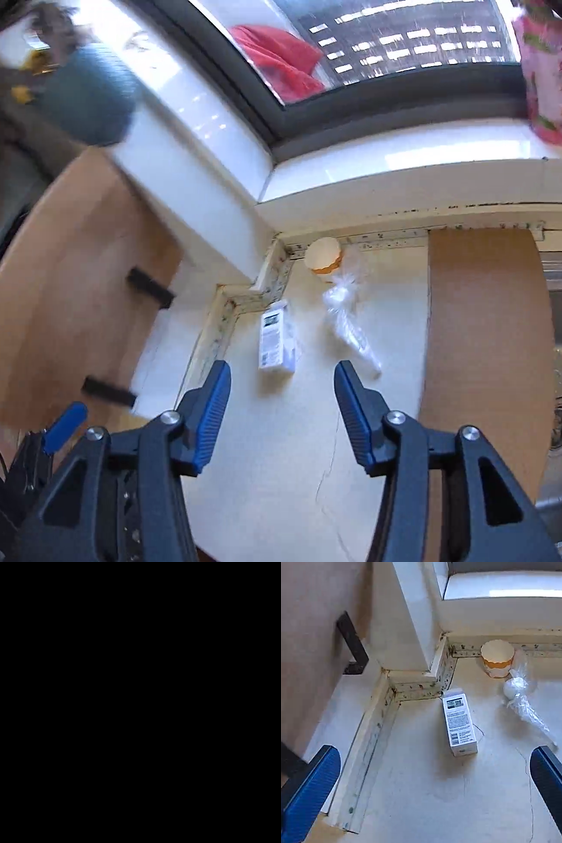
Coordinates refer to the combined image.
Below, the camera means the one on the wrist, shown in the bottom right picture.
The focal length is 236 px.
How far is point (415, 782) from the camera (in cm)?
31.6
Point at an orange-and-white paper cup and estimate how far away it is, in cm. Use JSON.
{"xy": [497, 658], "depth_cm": 37.9}
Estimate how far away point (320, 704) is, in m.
0.225
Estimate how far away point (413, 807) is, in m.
0.292
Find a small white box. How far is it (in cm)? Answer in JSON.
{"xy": [459, 724], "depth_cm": 32.4}
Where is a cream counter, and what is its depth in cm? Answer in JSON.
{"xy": [453, 825], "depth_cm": 26.5}
